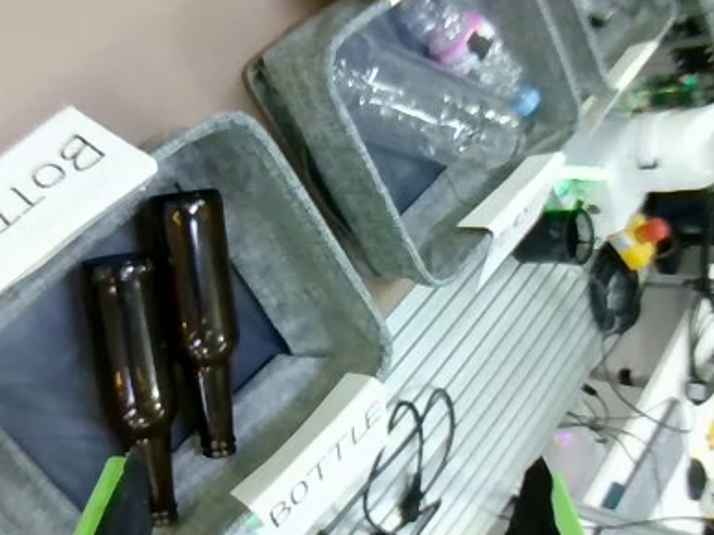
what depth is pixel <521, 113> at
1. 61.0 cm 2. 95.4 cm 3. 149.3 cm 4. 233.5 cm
1
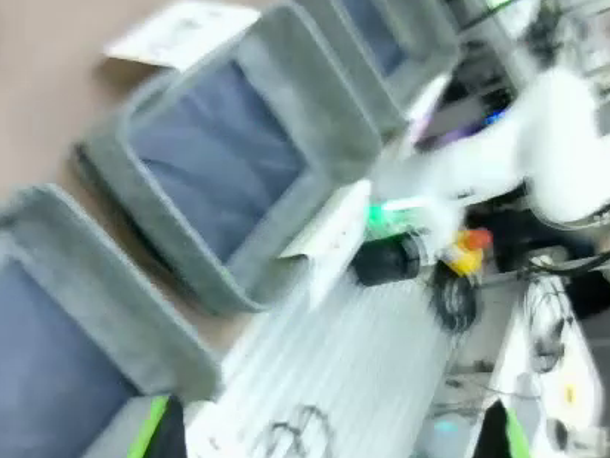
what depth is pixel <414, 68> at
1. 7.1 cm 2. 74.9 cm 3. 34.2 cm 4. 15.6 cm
2
